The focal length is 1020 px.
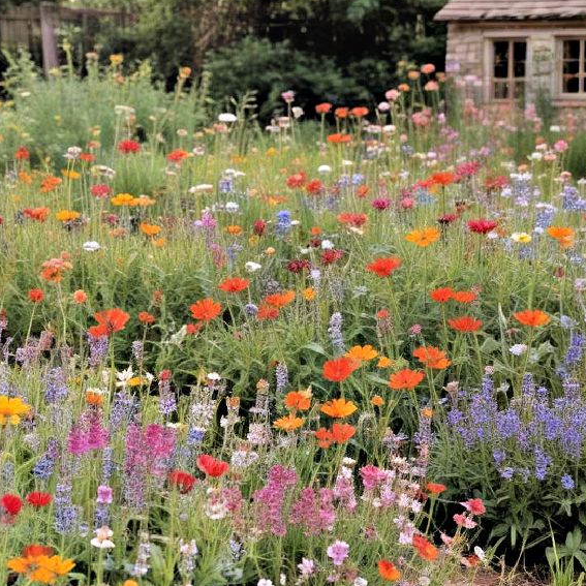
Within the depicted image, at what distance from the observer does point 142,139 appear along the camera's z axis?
9.44 meters

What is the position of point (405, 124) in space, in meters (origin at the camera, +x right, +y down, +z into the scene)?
(1.22, -1.82, 11.14)

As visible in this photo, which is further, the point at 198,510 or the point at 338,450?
the point at 338,450

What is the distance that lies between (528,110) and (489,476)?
7.29 meters

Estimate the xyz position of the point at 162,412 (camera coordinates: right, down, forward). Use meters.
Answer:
(-0.36, 0.33, 2.79)

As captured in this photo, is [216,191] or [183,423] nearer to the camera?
[183,423]

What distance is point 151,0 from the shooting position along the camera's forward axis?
49.3 ft

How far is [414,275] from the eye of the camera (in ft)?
13.4

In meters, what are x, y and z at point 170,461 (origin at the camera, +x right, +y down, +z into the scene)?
(-0.31, 0.42, 2.54)

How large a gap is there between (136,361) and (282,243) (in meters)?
1.12

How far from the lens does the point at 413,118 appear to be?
7407mm

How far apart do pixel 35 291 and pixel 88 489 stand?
113cm

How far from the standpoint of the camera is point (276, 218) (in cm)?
494

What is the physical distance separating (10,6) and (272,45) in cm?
441

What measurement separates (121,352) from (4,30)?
12.9 meters

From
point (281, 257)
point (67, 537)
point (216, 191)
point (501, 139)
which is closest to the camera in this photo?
point (67, 537)

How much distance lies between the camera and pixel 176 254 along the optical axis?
4.39m

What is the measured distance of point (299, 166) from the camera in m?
6.55

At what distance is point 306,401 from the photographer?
2597 millimetres

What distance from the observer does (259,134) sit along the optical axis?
7.89 metres

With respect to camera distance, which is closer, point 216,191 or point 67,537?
point 67,537

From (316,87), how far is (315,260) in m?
9.67

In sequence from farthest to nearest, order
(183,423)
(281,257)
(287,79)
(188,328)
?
1. (287,79)
2. (281,257)
3. (188,328)
4. (183,423)
